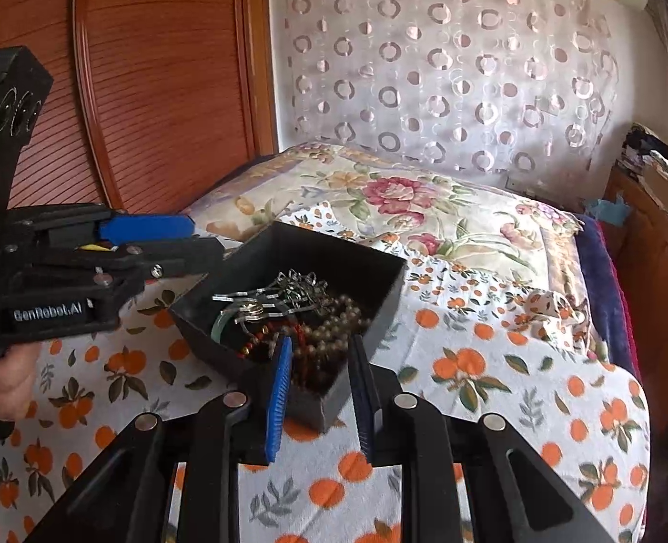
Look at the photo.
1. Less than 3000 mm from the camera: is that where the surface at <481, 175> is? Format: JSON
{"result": true}
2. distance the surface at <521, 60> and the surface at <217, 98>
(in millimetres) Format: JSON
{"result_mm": 1690}
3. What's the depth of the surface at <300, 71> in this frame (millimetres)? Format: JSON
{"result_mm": 1777}
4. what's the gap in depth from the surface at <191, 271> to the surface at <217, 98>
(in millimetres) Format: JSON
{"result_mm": 825}
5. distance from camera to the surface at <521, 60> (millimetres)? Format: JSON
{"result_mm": 1130}
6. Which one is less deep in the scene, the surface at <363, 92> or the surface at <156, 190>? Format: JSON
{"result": "surface at <156, 190>"}
